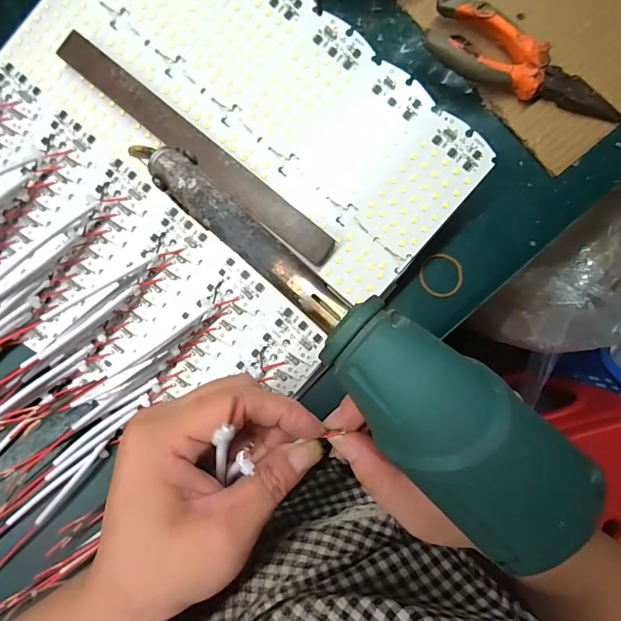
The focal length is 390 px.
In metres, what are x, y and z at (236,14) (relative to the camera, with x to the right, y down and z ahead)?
(-0.047, -0.192, 0.261)

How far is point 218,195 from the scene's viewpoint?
13.1 centimetres

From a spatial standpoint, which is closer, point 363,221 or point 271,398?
point 271,398

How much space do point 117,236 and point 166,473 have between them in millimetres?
178

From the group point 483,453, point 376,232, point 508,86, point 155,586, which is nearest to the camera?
point 483,453

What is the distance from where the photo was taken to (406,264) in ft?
0.831

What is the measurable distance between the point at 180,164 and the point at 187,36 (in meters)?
0.189

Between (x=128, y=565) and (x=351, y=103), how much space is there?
27.2 cm

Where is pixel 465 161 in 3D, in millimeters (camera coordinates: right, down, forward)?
(97, -94, 247)

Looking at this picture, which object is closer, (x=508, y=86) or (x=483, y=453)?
(x=483, y=453)

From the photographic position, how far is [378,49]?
0.308 meters

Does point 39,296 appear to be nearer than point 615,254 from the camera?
Yes

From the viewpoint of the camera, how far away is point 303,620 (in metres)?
0.235

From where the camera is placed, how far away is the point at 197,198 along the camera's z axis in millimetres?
131

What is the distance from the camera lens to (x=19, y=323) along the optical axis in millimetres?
277

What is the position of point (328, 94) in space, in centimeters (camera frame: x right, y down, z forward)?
(1.2, -13.7, 25.4)

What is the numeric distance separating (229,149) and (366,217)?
0.327 ft

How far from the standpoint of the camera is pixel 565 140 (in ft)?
0.962

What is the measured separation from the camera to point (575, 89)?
11.21 inches

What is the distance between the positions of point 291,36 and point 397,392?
9.87 inches

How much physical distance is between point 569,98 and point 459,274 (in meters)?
0.149

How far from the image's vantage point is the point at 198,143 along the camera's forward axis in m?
0.251

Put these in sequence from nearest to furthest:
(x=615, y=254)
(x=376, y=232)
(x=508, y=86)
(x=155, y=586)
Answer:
1. (x=155, y=586)
2. (x=376, y=232)
3. (x=508, y=86)
4. (x=615, y=254)
